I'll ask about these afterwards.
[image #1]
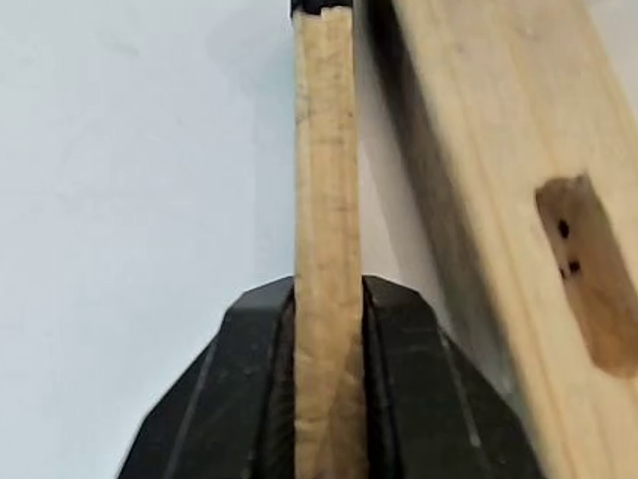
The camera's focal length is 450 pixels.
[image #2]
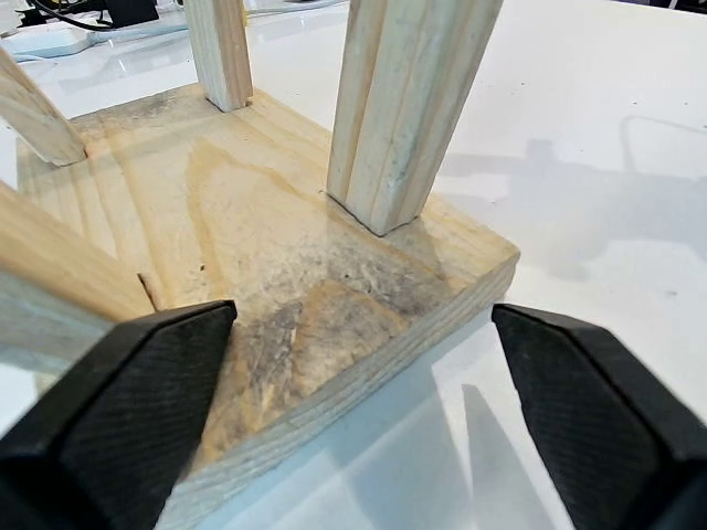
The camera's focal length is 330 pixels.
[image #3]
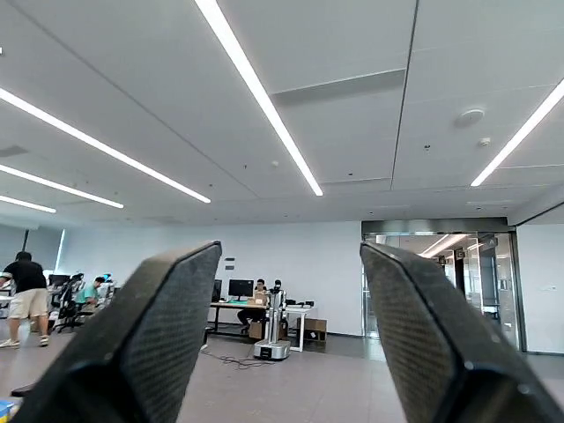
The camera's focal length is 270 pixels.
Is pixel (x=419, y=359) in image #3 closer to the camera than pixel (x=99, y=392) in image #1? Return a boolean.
true
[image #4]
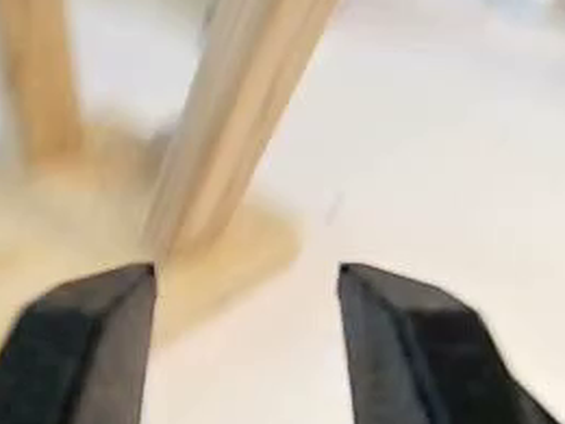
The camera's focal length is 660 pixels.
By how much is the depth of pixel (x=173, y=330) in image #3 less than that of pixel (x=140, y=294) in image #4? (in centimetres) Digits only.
2.0
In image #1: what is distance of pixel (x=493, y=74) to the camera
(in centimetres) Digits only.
8.9
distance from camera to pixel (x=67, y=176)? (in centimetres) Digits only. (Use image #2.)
16.0
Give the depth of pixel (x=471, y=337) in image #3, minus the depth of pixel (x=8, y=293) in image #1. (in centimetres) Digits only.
-5.0
